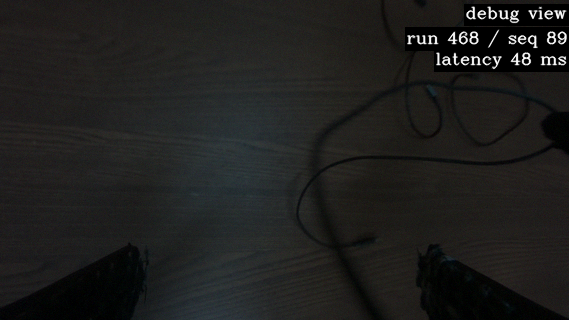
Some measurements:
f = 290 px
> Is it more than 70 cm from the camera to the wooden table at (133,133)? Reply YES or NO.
NO
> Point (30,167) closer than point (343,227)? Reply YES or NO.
YES
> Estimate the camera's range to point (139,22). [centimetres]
39.3 cm
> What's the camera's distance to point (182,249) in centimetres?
38.6 cm
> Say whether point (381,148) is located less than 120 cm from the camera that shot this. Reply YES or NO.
YES
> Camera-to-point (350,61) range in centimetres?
50.6 cm
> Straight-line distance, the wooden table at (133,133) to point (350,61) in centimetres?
36.6 cm
